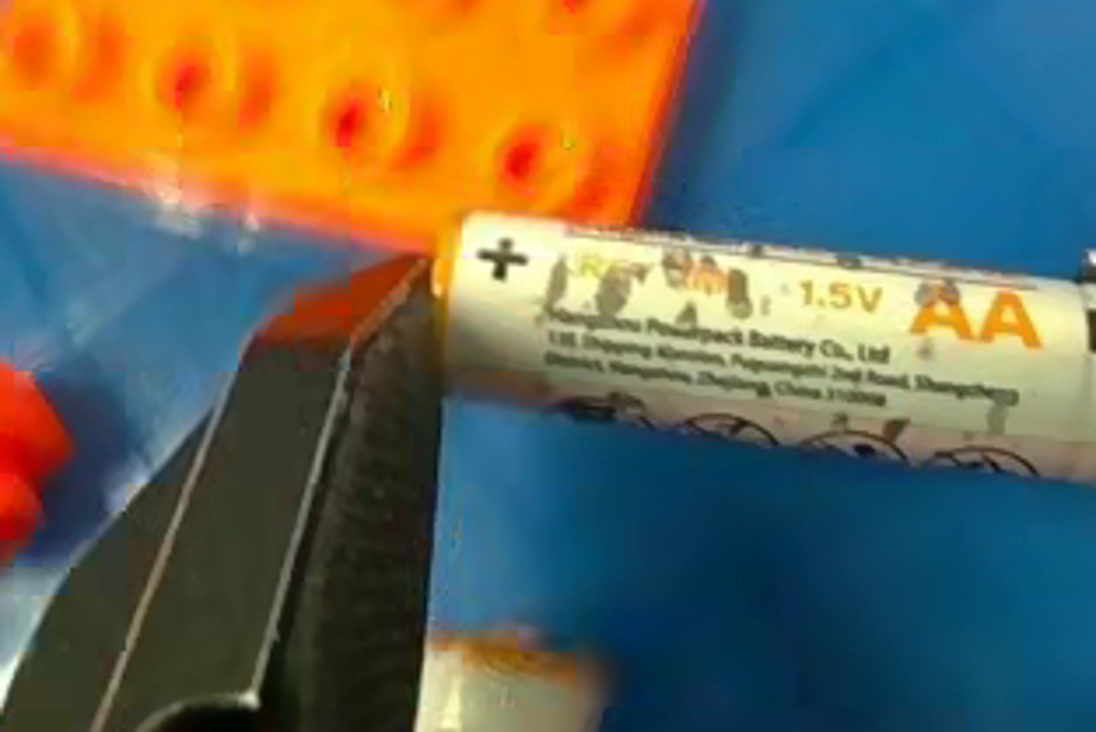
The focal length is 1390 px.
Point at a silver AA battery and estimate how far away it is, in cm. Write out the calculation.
Position in the image: (786, 348)
Edge pixels: (775, 441), (796, 250)
Size in pixels = sqrt((796 - 775)^2 + (441 - 250)^2) = 192 px
True size: about 1.4 cm
Distance from the camera = focal length * true size / size in pixels = 1390 * 1.4 / 192 = 10.1 cm
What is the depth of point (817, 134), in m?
0.127
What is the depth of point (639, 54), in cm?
12.3
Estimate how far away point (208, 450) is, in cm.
7.4
